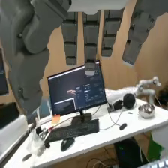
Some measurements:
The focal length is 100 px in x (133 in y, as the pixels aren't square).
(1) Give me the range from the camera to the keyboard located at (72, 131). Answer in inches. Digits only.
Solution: 33.4
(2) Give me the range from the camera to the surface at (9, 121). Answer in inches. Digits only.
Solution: 39.4
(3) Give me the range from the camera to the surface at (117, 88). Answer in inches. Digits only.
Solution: 105.3
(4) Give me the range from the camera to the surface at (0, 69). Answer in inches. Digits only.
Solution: 36.7
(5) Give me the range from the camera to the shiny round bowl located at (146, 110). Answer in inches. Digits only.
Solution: 29.7
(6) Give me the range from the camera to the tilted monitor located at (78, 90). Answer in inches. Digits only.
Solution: 40.3
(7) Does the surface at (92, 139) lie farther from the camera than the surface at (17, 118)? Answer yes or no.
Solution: no
